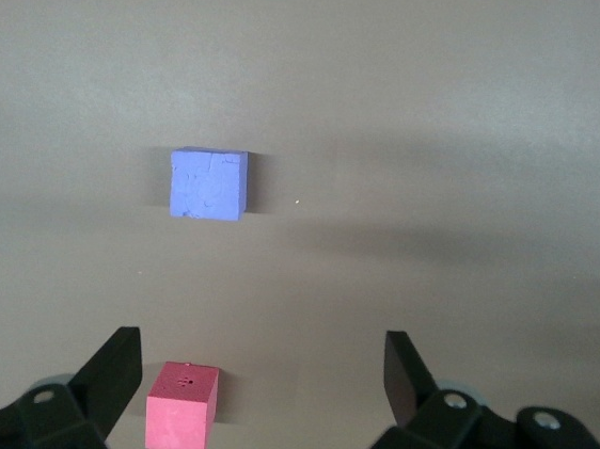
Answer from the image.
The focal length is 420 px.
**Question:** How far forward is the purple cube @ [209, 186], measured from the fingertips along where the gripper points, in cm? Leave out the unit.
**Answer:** 20.2

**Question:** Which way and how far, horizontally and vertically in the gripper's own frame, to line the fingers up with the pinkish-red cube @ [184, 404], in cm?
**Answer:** left by 9.2, down by 15.9

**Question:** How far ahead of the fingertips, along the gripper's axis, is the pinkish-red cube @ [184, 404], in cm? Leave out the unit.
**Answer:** 22.2

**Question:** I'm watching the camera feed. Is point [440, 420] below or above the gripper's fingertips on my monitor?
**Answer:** below

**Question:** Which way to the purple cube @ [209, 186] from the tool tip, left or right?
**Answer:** left

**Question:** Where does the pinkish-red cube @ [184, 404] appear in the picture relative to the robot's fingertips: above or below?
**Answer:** below

